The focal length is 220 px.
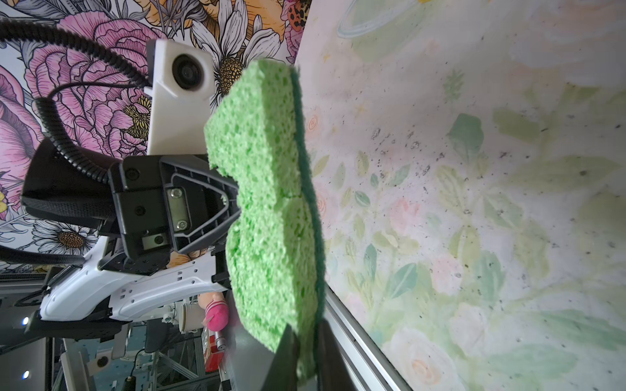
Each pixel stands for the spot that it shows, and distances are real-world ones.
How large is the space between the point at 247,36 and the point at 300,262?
0.65 meters

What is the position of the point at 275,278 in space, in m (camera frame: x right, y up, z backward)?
(-0.013, -0.027, -0.089)

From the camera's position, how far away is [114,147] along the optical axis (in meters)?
0.51

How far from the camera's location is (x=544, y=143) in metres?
0.18

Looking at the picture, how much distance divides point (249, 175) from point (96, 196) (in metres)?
0.18

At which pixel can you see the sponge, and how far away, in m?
[267, 209], 0.085 m

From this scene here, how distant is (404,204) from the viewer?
280 mm

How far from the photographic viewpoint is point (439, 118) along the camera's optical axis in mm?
258

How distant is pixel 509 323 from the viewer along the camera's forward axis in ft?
0.62

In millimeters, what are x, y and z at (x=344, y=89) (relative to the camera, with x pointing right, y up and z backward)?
(69, 204, -405)

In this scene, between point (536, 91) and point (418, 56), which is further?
point (418, 56)

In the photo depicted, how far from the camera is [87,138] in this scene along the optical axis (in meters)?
0.48

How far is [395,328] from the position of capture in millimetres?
271

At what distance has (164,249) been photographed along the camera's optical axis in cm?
16.3

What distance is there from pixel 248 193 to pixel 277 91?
0.04 meters

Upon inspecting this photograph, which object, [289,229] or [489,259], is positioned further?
[489,259]

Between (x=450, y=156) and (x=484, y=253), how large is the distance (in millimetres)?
101
